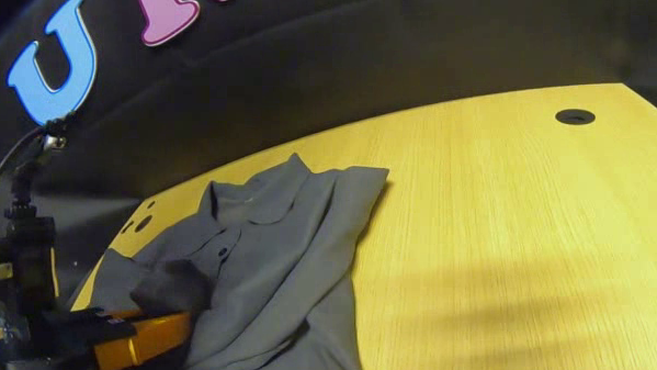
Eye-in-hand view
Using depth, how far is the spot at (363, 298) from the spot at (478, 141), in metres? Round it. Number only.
0.28
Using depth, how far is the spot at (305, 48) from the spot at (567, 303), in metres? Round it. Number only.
0.50
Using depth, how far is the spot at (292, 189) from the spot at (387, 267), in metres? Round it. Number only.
0.23
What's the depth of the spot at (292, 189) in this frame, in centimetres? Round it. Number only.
48
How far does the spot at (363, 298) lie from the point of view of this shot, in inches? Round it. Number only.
11
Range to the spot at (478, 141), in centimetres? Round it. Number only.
42
